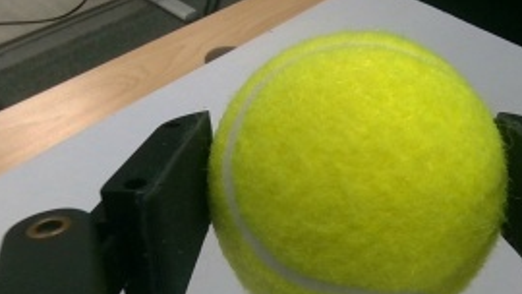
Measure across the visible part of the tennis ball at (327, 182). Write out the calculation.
Actual size ≈ 6.7 cm
Edge pixels: (209, 182), (507, 182)
Apparent size = 507 - 209 = 298 px
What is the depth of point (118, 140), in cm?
35.3
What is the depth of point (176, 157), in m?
0.087
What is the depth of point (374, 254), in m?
0.083
